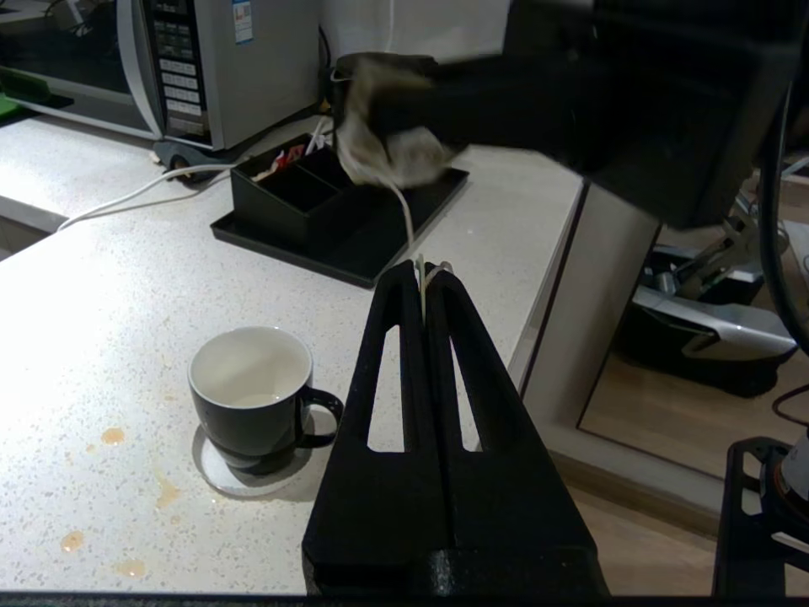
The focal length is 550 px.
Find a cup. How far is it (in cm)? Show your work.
Location: (249, 372)
Edge pixels: (230, 331), (292, 456)
Apparent size = √((292 − 230)² + (456 − 331)²) = 140 px
Actual size ≈ 11.0 cm
Depth = focal length × actual size ÷ apparent size = 550 × 11.0 ÷ 140 = 43.2 cm
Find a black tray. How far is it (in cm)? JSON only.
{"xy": [357, 260], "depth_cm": 69.0}
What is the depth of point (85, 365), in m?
0.53
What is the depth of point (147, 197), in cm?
79.9
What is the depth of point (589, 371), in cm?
123.2
